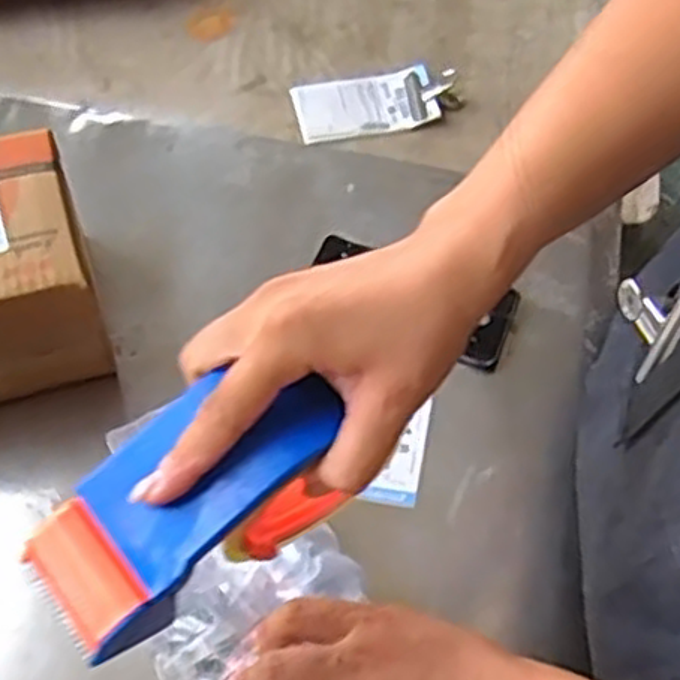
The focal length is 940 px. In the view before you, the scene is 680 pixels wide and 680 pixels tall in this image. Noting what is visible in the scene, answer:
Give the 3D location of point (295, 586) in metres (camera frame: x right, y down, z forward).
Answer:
(-0.024, 0.135, 0.513)

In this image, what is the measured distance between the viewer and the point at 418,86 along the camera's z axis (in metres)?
0.92

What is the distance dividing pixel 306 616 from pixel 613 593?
0.17 meters

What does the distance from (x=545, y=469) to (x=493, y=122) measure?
38.2 cm

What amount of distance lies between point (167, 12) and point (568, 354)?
58.1 cm

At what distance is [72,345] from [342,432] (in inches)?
12.73

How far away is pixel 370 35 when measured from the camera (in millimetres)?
977

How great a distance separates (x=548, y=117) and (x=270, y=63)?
0.60 m

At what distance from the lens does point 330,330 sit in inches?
14.21

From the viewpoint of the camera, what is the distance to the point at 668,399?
463 mm

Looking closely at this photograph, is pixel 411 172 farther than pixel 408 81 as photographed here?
No

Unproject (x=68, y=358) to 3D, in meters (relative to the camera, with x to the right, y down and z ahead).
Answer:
(-0.185, 0.013, 0.647)

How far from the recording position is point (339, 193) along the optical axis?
2.622 ft

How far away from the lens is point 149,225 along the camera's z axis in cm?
77.3

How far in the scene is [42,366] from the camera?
64.6 cm

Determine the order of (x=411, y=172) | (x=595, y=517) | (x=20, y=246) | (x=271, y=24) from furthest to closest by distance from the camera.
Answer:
1. (x=271, y=24)
2. (x=411, y=172)
3. (x=20, y=246)
4. (x=595, y=517)

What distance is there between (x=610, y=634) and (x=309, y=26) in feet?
2.29

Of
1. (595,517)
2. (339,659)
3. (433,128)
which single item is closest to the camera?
(339,659)

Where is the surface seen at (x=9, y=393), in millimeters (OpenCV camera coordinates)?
(-234, 38, 674)

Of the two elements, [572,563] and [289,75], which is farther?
[289,75]

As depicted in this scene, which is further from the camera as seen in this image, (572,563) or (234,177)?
(234,177)

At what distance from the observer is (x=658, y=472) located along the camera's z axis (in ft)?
1.53

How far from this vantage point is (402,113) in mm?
905
